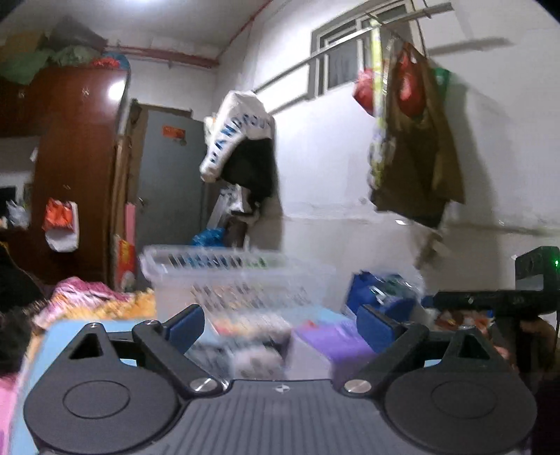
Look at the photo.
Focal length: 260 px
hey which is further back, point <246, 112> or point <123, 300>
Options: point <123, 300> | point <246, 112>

point <246, 112>

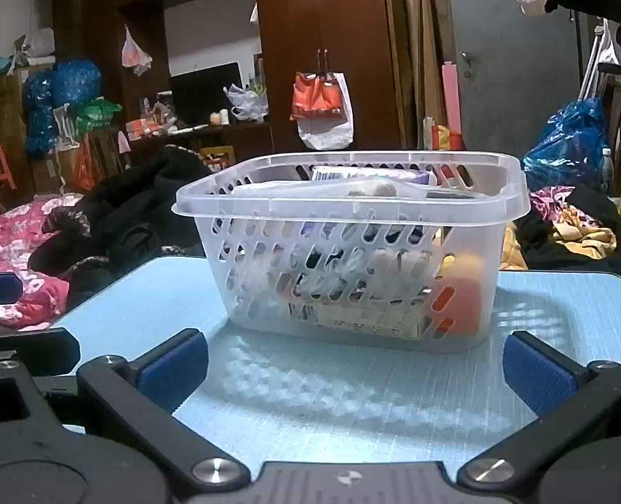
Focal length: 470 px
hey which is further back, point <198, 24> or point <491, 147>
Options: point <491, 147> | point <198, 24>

point <198, 24>

